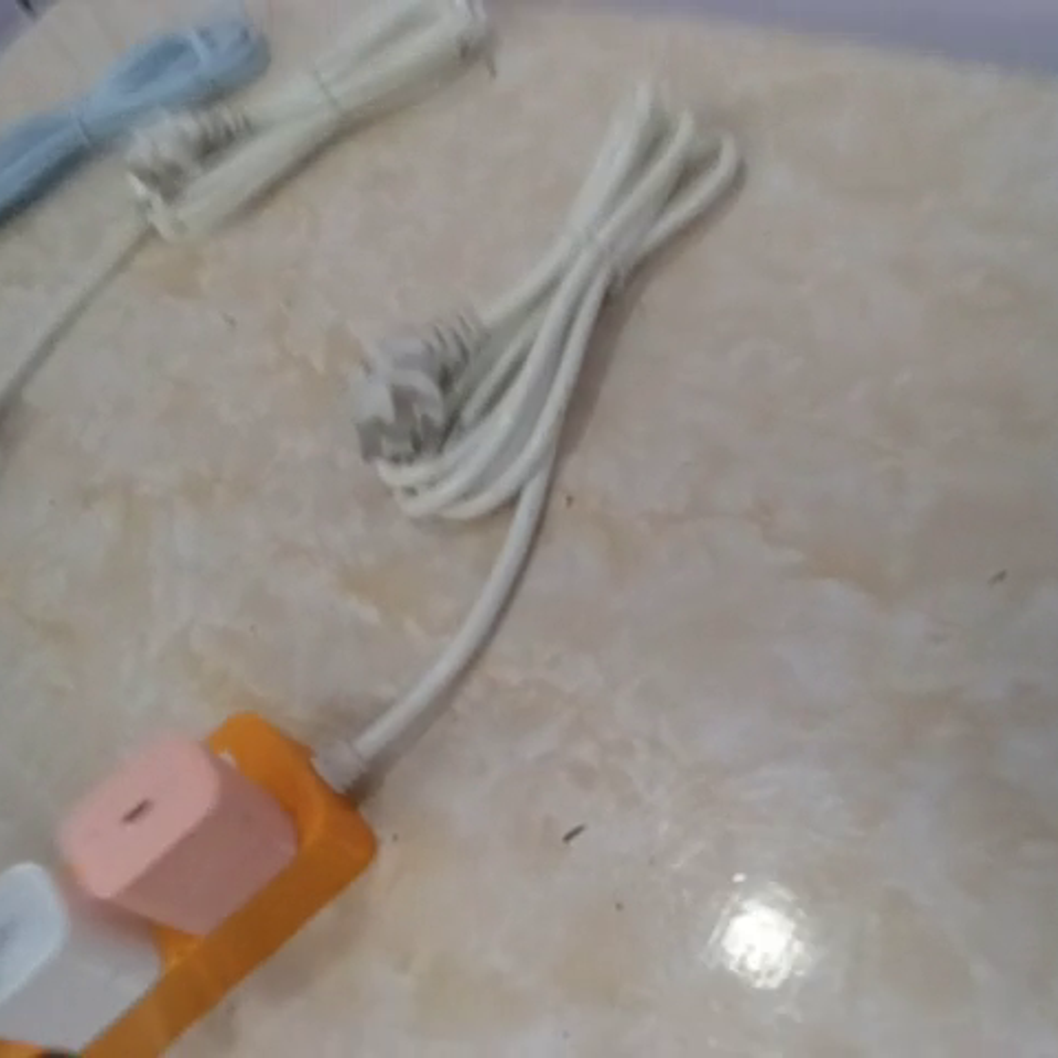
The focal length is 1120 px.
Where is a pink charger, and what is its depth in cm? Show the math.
Position in the image: (179, 838)
Opposite edges: (113, 902), (241, 774)
Size in the image = √((241 − 113)² + (902 − 774)²) = 181 px
True size ≈ 4.3 cm
Distance from the camera = focal length × true size / size in the image = 1120 × 4.3 / 181 = 26.6 cm
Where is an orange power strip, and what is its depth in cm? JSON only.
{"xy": [212, 964], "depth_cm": 28.5}
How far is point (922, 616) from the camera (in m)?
0.296
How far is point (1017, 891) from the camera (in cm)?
25.5
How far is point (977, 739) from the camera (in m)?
0.276
